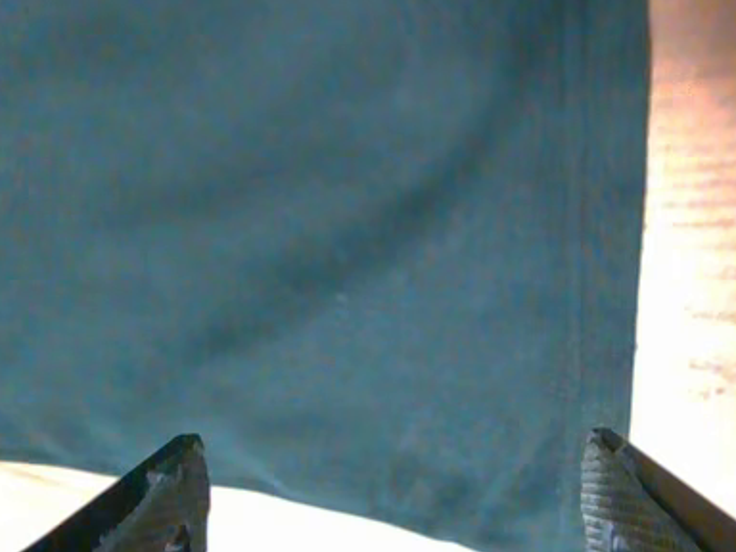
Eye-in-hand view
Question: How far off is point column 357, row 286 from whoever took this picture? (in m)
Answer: About 0.20m from the camera.

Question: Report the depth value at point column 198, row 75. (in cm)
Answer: The depth is 19cm.

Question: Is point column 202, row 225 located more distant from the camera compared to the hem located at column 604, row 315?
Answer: yep

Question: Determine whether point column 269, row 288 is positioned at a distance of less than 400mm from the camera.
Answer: yep

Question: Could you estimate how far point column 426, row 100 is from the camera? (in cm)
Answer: 17cm from the camera.

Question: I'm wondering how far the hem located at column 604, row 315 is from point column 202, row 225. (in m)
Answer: approx 0.13m

